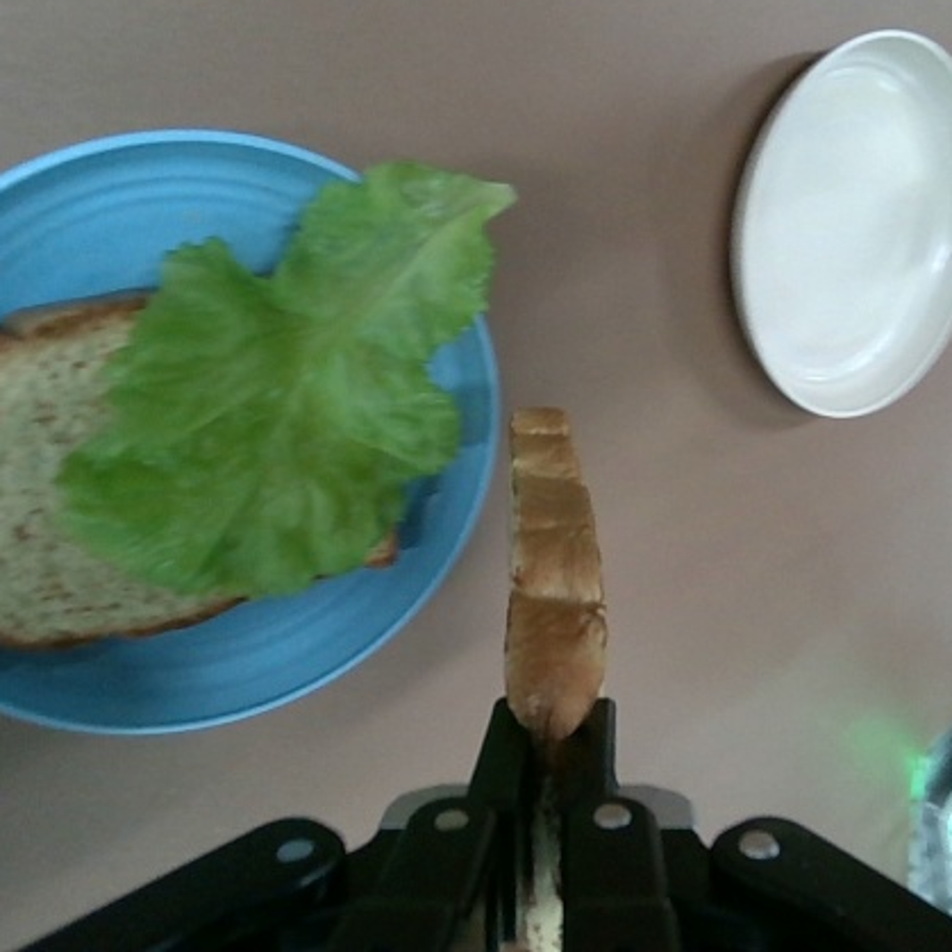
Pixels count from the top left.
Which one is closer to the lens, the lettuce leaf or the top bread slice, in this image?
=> The top bread slice
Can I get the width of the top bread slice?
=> Approximately 16 mm
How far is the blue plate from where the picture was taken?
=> Approximately 247 mm
